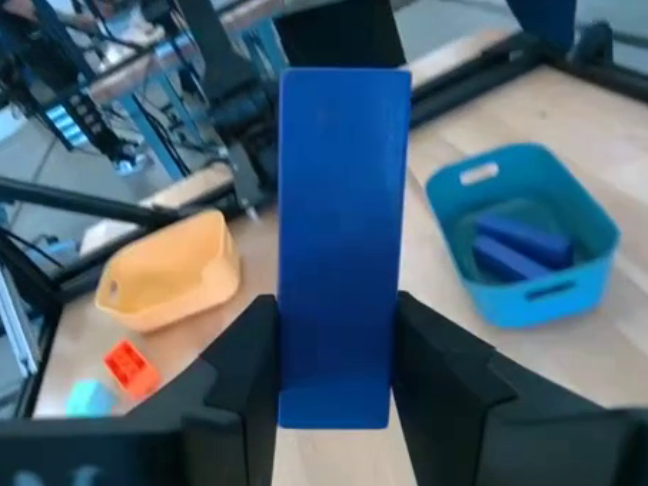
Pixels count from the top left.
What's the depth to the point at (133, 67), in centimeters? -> 162.6 cm
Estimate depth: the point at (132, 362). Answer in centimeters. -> 44.2 cm
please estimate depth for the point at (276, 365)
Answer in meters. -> 0.078 m
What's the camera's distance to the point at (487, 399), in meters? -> 0.063 m
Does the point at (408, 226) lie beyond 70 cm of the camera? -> No
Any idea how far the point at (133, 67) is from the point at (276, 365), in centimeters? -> 181.8 cm
